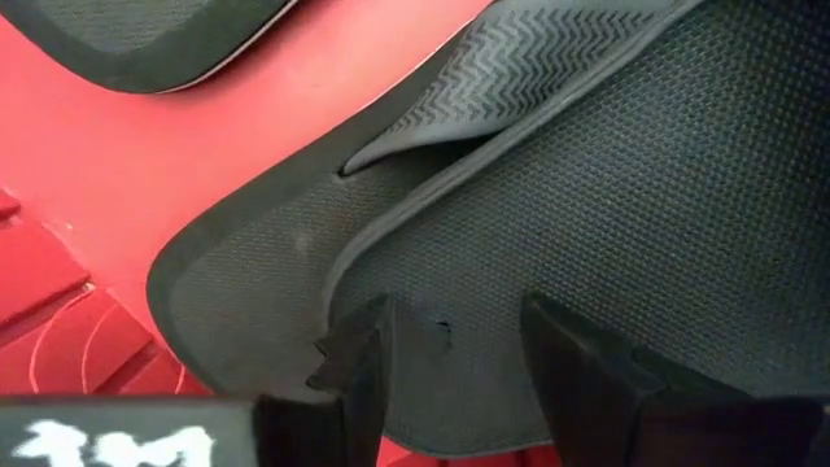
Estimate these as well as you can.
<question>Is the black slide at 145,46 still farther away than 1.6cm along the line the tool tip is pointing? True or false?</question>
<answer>True</answer>
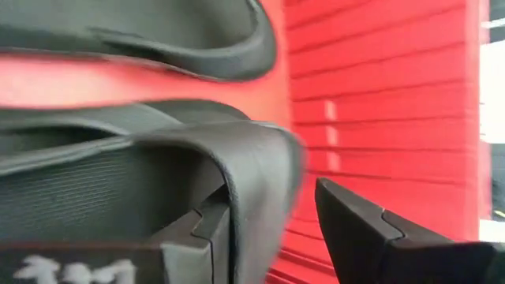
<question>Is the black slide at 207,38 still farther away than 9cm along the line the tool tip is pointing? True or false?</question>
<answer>True</answer>
